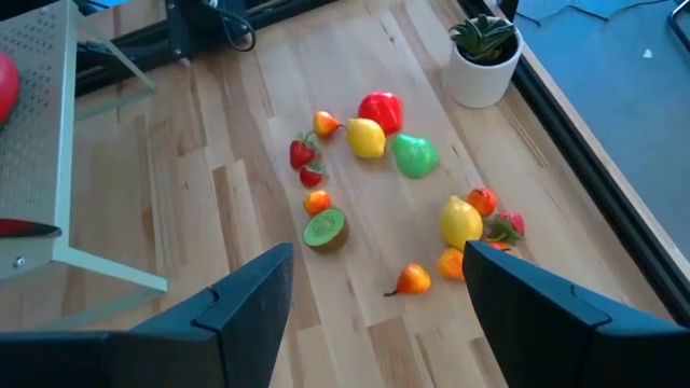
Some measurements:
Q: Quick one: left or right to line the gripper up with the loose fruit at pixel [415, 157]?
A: right
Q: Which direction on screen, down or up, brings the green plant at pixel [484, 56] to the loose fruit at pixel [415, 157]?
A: down
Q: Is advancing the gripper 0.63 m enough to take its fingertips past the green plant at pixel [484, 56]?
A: yes
